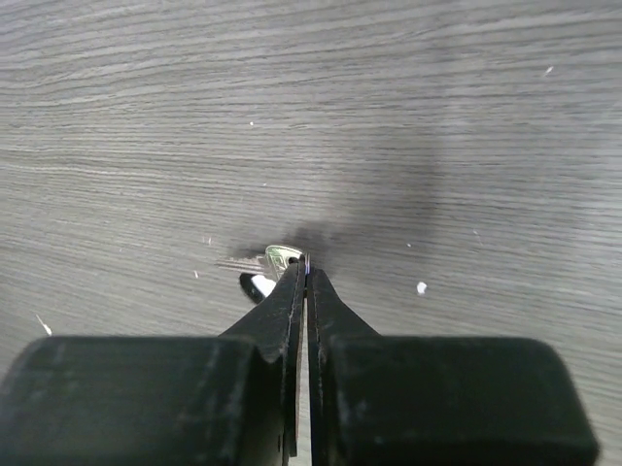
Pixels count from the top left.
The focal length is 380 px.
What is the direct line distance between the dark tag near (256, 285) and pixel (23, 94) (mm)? 175 millimetres
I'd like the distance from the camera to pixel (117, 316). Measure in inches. 9.4 inches
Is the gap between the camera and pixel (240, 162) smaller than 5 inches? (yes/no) no
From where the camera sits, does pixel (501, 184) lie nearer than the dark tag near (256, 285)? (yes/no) yes
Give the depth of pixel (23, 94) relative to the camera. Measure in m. 0.214 metres
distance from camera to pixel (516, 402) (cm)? 3.1 centimetres
